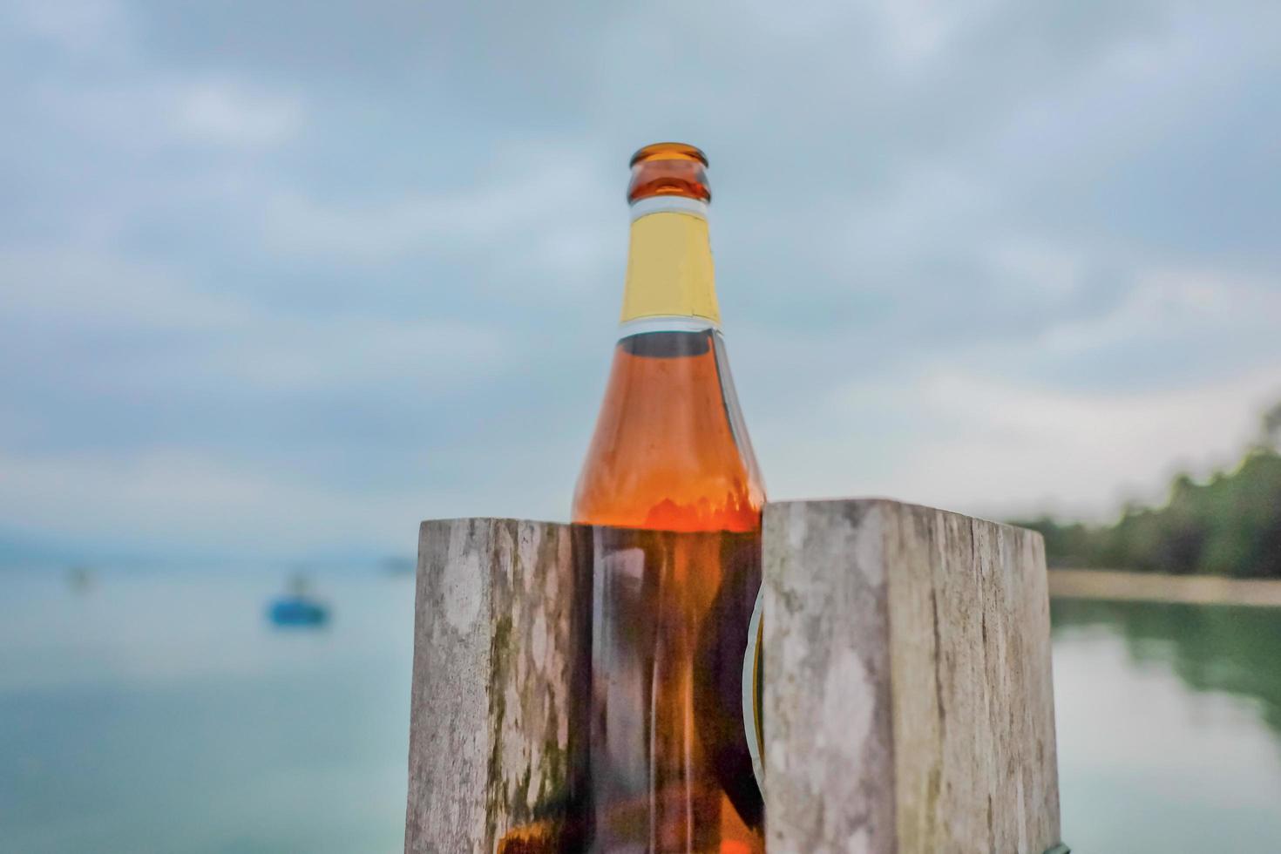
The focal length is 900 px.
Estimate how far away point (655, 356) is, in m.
0.316
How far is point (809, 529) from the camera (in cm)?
20.9
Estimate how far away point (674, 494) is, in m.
0.301
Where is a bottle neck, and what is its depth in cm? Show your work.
Pixel: (670, 264)
Endpoints: (667, 196), (674, 321)
Apparent size = sqrt((674 - 667)^2 + (321 - 196)^2) = 125 px
Actual size: about 4.4 cm
Distance from the camera = focal length * actual size / apparent size = 900 * 4.4 / 125 = 31.7 cm
